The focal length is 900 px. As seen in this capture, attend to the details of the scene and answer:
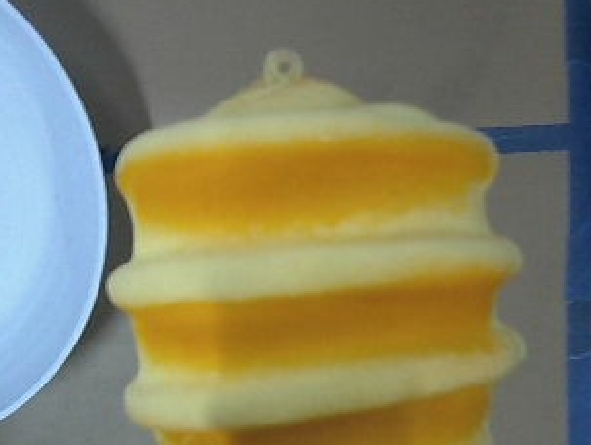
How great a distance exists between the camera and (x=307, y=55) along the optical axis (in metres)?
0.340

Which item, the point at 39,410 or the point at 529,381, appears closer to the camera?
the point at 529,381

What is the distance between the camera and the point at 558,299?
0.346 metres

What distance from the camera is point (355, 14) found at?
1.103 feet

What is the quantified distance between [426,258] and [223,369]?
1.24 inches

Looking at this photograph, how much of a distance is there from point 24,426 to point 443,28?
236 millimetres

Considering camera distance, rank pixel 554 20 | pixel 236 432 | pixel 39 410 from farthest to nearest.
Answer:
pixel 39 410, pixel 554 20, pixel 236 432

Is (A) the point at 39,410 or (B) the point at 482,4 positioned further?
(A) the point at 39,410

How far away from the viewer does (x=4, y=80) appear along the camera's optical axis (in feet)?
1.153

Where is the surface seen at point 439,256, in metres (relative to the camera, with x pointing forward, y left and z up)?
(0.123, -0.020, -0.005)

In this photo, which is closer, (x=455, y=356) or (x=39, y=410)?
(x=455, y=356)

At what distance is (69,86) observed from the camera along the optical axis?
0.325 metres

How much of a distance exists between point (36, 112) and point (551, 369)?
224 millimetres

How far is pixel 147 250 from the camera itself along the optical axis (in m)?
0.132

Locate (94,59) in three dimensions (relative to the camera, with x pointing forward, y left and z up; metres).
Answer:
(0.349, 0.078, 0.063)

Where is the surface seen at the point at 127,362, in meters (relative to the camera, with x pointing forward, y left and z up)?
(0.369, 0.069, -0.058)

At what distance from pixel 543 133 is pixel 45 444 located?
0.785 feet

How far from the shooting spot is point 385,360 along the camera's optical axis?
12.4 cm

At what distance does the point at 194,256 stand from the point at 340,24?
23.0 cm

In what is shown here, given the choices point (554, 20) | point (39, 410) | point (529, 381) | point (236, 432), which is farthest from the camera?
point (39, 410)

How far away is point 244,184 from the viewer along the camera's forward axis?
0.123 metres

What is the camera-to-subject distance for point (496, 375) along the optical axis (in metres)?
0.130

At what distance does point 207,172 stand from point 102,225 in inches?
8.54
